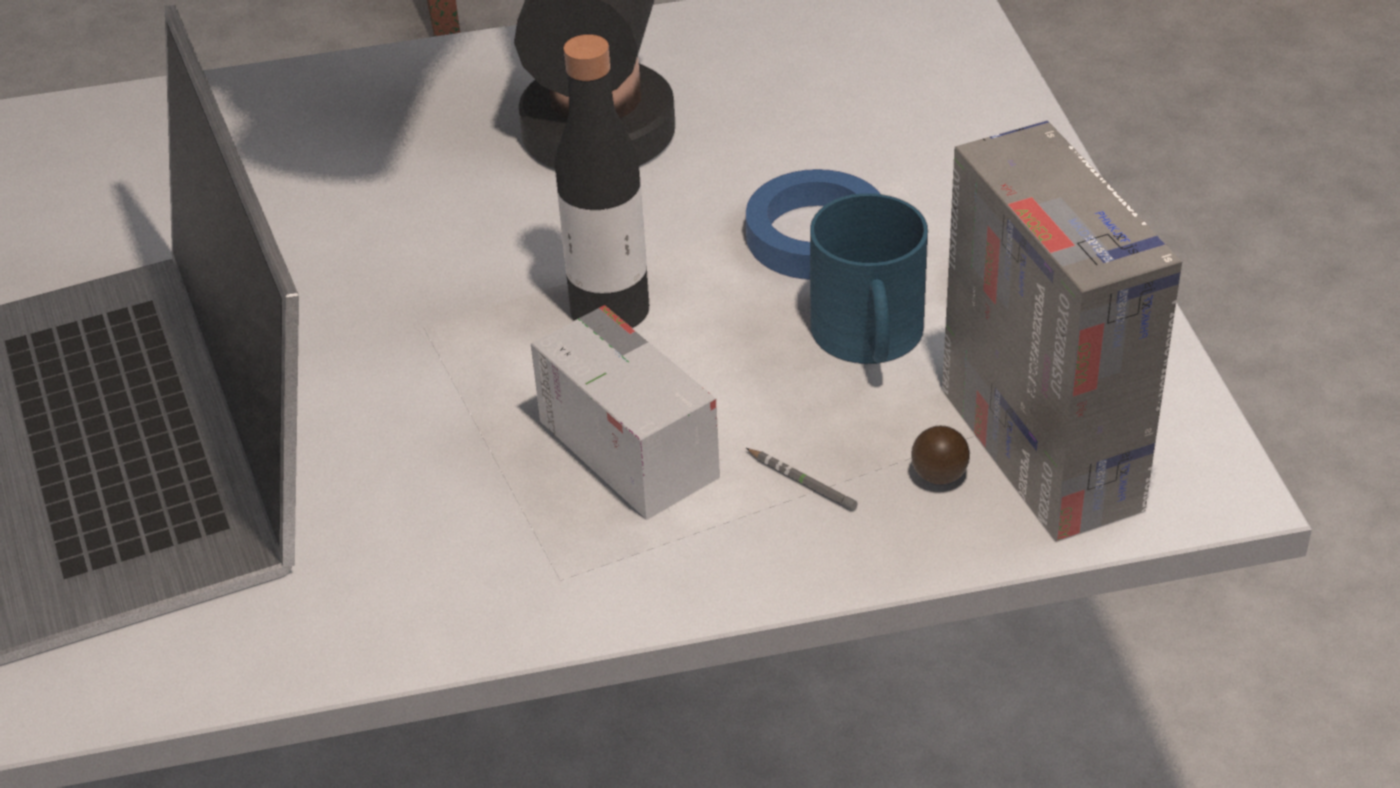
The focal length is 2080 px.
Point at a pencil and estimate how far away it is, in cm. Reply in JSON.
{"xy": [805, 479], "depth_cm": 141.0}
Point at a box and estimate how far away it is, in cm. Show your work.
Position in the image: (626, 411)
Edge pixels: (547, 335), (708, 483)
Size in the image = √((708 - 547)² + (483 - 335)²) = 219 px
True size ≈ 15.0 cm
Distance = focal length · true size / size in the image = 2080 · 15.0 / 219 = 142.5 cm
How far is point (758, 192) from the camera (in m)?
1.623
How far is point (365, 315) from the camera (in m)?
1.569
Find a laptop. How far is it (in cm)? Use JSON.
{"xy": [153, 409], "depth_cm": 148.1}
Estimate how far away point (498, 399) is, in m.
1.493
